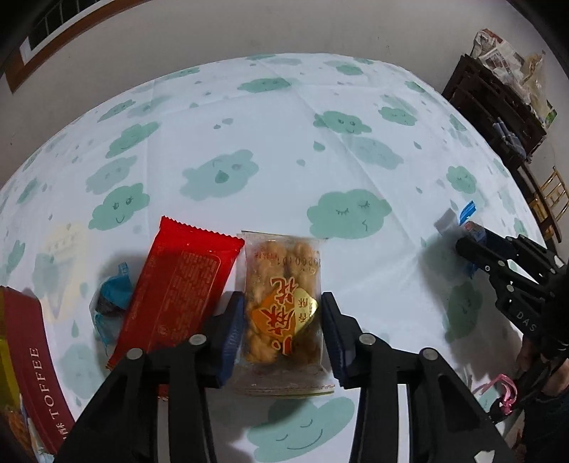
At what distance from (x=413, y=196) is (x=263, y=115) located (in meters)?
0.169

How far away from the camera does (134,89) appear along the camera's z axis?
0.238 m

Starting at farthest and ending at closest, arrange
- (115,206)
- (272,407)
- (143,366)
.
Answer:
1. (115,206)
2. (272,407)
3. (143,366)

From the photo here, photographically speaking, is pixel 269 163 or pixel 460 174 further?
pixel 460 174

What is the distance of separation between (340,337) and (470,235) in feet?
0.506

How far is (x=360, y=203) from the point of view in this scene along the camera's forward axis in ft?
0.532

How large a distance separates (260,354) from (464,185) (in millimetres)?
279

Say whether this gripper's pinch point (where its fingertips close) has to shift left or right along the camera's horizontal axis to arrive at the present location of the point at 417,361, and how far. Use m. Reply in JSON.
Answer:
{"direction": "right", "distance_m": 0.050}

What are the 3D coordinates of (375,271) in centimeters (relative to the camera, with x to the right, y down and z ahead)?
(6.3, 2.0, 14.0)

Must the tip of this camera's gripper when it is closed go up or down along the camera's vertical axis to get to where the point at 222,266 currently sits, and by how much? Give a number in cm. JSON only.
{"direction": "up", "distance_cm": 2.0}

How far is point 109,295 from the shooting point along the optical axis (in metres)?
0.092

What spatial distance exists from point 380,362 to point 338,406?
0.230 feet

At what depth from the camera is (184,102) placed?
210 millimetres

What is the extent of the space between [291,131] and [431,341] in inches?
8.51

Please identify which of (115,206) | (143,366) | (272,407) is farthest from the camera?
(115,206)

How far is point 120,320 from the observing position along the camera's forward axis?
9.6 centimetres

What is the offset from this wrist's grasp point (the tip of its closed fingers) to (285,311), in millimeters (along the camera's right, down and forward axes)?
(1, 0, -25)

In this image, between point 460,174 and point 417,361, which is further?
point 460,174

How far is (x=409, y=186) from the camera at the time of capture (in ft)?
0.581

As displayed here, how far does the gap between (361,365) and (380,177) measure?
16.1 centimetres

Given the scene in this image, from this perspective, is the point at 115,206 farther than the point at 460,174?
No

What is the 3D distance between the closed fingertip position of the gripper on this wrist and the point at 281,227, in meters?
0.048

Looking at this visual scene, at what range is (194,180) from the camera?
0.525 feet

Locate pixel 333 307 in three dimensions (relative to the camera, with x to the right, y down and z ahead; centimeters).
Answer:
(2.4, 3.1, 10.0)

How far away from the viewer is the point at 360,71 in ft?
0.970

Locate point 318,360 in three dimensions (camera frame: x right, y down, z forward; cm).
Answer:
(1.8, 6.2, 10.1)

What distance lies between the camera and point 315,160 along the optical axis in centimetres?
17.7
